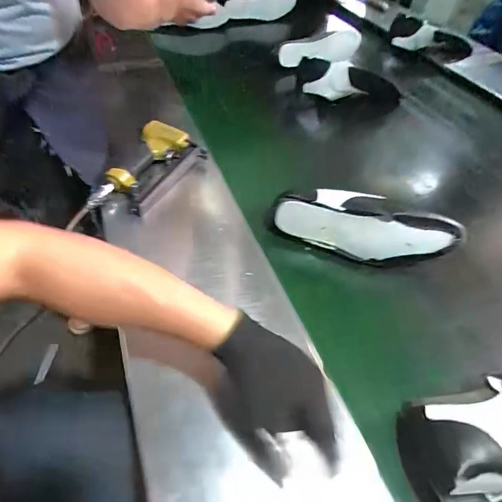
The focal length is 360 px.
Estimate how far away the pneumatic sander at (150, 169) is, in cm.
62.8
